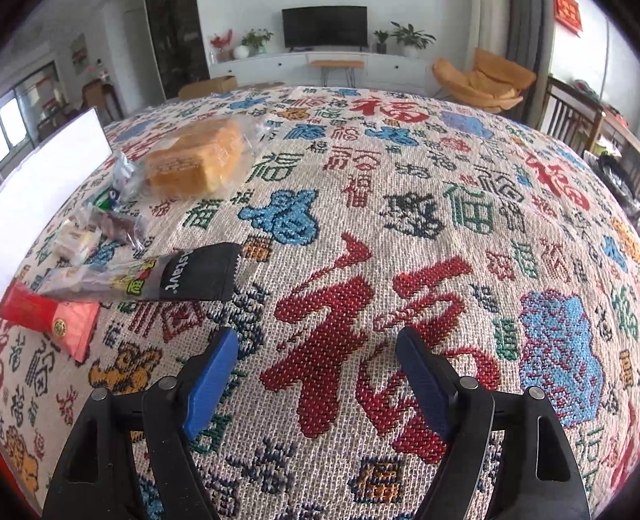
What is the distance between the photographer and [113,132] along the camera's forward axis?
1.400 ft

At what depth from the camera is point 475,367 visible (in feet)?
0.343

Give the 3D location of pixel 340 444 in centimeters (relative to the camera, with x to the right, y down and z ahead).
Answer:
(0.9, 7.8, 8.9)

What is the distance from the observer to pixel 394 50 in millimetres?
1863

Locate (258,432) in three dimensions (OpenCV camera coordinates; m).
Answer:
(-0.026, 0.075, 0.092)

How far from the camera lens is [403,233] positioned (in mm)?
164

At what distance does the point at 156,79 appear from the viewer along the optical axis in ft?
8.561

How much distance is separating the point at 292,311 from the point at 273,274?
0.088ft

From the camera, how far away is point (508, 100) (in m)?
1.086

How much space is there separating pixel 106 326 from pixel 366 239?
0.601 ft

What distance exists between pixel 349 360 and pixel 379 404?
2.5 cm

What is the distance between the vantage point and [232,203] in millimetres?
192

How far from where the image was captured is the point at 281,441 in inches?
3.53

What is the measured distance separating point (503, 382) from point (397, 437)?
0.207 feet

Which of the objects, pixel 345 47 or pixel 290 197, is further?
pixel 345 47

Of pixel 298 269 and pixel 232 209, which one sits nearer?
pixel 298 269

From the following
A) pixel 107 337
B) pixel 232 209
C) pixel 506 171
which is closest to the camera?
pixel 107 337

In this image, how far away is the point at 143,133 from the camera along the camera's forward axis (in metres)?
0.361

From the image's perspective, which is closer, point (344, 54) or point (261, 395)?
point (261, 395)

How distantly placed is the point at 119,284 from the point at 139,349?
1.59 inches

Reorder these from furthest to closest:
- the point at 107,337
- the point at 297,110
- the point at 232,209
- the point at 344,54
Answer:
the point at 344,54
the point at 297,110
the point at 232,209
the point at 107,337

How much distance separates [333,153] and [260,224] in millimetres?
114

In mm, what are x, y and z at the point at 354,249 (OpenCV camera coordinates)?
(21, -6, 157)
